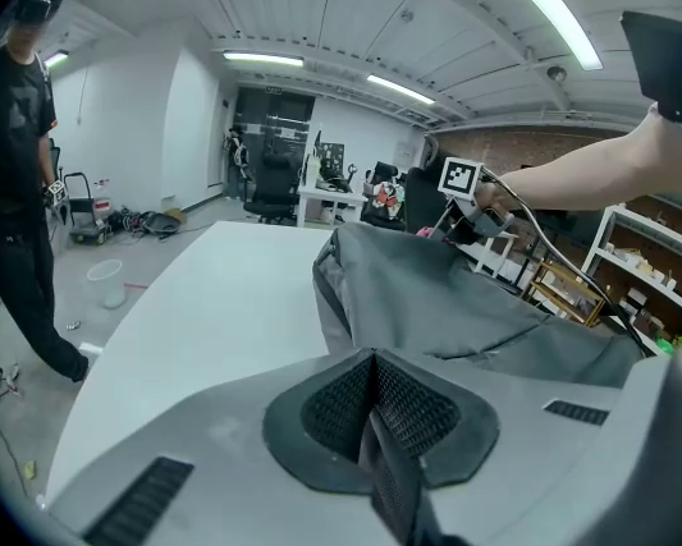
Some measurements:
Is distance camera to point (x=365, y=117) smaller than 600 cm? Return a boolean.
true
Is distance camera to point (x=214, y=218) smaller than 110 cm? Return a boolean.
false
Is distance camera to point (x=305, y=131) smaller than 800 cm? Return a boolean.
true
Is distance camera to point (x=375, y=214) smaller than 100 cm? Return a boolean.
false
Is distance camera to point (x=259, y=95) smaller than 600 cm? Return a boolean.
true
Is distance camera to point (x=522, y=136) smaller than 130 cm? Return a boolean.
false
